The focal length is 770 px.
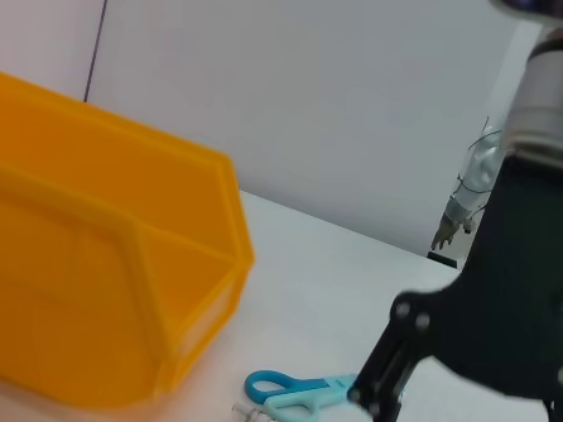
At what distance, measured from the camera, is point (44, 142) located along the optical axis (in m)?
0.498

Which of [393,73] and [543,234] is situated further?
[393,73]

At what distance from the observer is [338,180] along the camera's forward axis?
0.808 m

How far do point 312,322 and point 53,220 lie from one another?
25.9cm

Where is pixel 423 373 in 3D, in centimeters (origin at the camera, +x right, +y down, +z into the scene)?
(10.2, 11.7, 55.0)

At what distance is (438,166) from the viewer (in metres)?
0.782

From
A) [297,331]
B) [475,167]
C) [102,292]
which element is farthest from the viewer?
[475,167]

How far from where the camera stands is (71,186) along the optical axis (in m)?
0.501

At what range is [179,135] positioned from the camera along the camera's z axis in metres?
0.830

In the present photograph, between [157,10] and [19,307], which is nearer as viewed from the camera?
[19,307]

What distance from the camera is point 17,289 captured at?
38.4 cm

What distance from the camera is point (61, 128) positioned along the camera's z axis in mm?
493

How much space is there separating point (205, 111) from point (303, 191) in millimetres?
134

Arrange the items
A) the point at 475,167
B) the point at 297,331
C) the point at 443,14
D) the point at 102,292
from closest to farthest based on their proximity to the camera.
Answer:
the point at 102,292 → the point at 297,331 → the point at 443,14 → the point at 475,167

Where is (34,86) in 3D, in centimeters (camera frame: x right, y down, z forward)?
(-15.6, -7.9, 49.8)

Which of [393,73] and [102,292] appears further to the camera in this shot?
[393,73]

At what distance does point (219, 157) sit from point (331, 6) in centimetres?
34.0

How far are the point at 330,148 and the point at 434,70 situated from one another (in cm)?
13.3

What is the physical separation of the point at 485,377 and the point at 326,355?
0.237m

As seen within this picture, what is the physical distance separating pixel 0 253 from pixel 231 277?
13.6 centimetres

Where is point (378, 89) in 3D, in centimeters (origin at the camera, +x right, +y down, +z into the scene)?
(9.7, -12.3, 77.2)

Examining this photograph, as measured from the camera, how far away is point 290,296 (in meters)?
0.605

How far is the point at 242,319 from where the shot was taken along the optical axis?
55.0 cm
